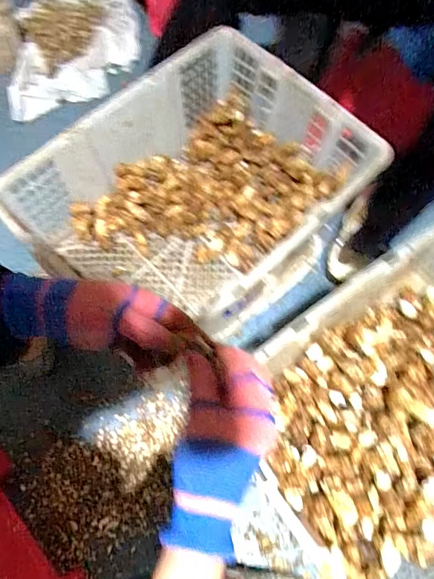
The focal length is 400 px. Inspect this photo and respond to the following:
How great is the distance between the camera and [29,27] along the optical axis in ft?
3.955

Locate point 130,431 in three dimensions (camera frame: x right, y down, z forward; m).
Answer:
(-0.172, 0.283, 0.771)

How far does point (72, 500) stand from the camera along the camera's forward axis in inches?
27.92

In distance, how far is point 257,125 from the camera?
0.743 metres

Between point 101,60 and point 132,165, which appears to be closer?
point 132,165

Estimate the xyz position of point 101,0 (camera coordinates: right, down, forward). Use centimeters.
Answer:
(-32.3, -78.6, 117.1)

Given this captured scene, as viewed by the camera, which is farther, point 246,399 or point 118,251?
point 118,251

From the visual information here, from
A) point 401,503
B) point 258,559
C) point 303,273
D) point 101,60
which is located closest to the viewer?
point 401,503

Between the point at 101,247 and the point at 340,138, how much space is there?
1.415ft

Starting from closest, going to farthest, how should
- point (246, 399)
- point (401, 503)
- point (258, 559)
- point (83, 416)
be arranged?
point (246, 399) → point (401, 503) → point (258, 559) → point (83, 416)

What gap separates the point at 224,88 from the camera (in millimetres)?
750

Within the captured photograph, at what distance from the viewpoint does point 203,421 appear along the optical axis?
27.5 centimetres

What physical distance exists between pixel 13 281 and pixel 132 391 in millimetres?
499

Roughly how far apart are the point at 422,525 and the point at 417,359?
0.729ft

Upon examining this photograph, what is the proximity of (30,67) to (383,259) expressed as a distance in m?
1.087

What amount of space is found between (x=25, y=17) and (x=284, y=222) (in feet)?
3.517

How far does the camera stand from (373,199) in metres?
0.864

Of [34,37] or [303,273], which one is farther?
[34,37]

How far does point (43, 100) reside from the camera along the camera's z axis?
44.53 inches

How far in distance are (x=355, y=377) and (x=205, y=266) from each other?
0.305 meters

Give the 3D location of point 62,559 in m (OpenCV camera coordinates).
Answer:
(-0.276, 0.483, 0.669)

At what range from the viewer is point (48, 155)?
0.609 m

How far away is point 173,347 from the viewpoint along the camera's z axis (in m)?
0.332
